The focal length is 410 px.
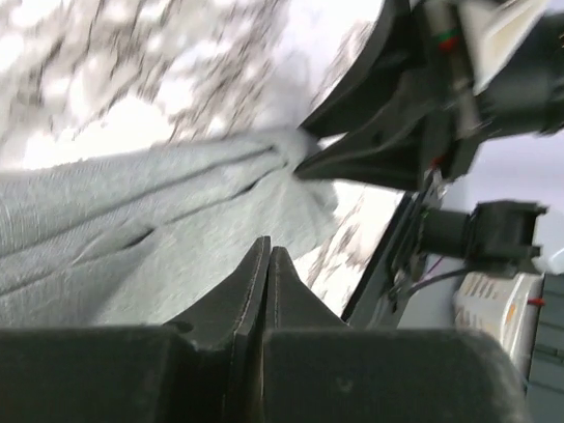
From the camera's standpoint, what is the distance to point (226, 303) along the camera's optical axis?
9.1cm

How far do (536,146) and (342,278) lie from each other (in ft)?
1.696

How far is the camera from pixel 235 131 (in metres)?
0.231

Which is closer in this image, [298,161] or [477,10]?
[477,10]

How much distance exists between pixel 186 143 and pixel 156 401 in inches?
7.04

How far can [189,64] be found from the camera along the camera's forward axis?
19.7cm

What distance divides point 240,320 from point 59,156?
0.113m

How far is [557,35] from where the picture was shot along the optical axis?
0.574 ft

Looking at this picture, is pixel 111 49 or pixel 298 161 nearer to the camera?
pixel 111 49

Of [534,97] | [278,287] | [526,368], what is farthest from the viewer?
[526,368]

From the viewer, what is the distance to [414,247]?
516 mm

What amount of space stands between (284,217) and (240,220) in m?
0.038

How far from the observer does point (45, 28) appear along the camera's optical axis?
0.467 ft

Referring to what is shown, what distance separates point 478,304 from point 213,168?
733 millimetres

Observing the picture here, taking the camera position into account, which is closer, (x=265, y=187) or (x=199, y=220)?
(x=199, y=220)

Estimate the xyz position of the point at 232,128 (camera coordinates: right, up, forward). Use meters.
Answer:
(-0.028, 0.047, 0.228)

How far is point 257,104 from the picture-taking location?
0.798 feet

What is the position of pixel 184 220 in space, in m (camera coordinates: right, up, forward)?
(-0.049, -0.004, 0.202)

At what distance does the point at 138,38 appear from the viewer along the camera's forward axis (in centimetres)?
17.3

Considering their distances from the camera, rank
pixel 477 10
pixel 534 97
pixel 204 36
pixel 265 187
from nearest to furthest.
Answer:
pixel 477 10
pixel 534 97
pixel 204 36
pixel 265 187

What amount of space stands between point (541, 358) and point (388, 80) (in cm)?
258.1

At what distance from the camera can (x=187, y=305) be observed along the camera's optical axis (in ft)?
0.696

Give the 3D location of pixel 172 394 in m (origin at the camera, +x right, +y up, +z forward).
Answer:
(-0.011, -0.018, 0.039)
